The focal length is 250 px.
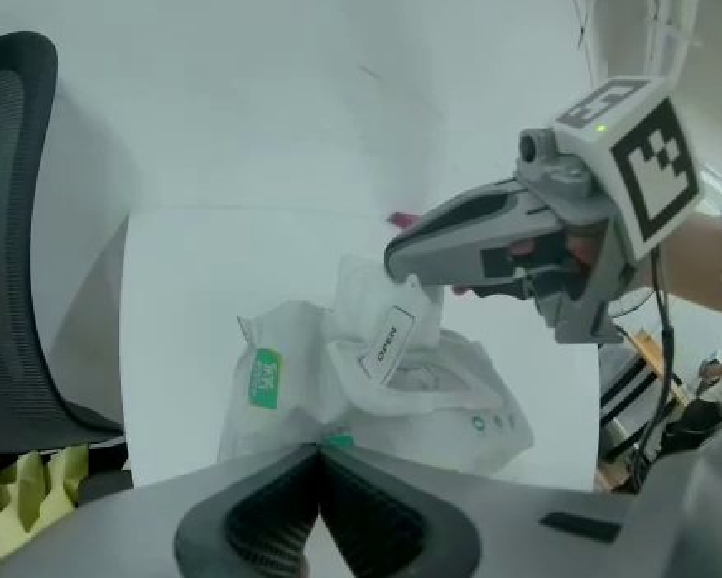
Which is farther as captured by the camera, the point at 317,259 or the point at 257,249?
the point at 317,259

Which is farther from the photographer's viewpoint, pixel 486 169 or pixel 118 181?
pixel 486 169

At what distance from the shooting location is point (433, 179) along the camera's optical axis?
2.362 feet

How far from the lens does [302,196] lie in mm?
484

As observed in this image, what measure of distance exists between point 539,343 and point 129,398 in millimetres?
610

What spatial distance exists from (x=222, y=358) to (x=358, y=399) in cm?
10.2

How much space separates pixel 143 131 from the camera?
24.6 centimetres

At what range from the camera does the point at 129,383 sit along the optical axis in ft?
0.354

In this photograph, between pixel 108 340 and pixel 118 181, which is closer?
pixel 118 181

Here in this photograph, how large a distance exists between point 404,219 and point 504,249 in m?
0.557

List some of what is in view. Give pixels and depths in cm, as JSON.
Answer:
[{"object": "green label", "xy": [265, 378], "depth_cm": 11.2}]

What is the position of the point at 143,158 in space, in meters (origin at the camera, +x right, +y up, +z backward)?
(-0.306, 0.205, -0.265)

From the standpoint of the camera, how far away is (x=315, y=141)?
437 mm

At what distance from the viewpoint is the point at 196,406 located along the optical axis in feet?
0.386

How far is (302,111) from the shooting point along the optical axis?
38.9cm

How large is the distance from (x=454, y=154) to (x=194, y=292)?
79.1 centimetres

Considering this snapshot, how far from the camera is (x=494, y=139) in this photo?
80.3cm

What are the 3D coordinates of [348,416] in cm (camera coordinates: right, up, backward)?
(-0.5, -6.6, -12.0)
